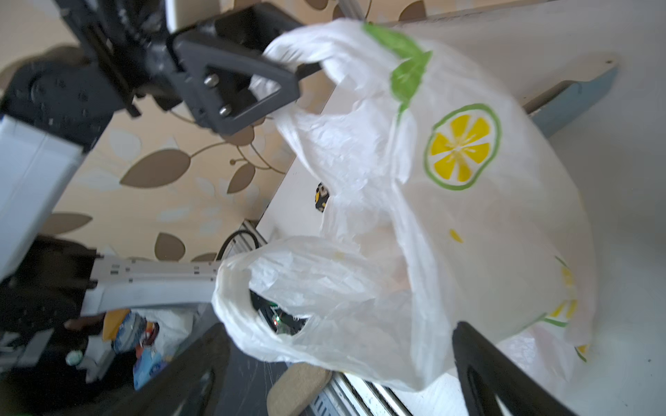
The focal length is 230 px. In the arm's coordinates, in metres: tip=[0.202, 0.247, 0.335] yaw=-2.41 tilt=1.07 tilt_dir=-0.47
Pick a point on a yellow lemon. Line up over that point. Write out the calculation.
Yellow lemon: pixel (463, 145)
Going straight down, the gripper lands at: (463, 335)
Error right in the picture ≈ 0.064 m
Error up in the picture ≈ 0.122 m
Picture right, in the arm's axes = (cos(yaw), sin(yaw)) = (cos(-2.41), sin(-2.41)) = (-0.744, -0.668)
Picture up, in the arm's axes = (-sin(yaw), cos(yaw)) = (0.668, -0.744)
Move = error right · picture right + error up · picture up = 0.064 · (-0.744, -0.668) + 0.122 · (0.668, -0.744) = (0.034, -0.134) m
Goal = tip + move = (0.202, 0.247) + (0.034, -0.134) = (0.236, 0.113) m
Length of the move = √(0.034² + (-0.134)²) = 0.138 m
Lined up already (within 0.02 m)? 0.138 ≥ 0.02, so no
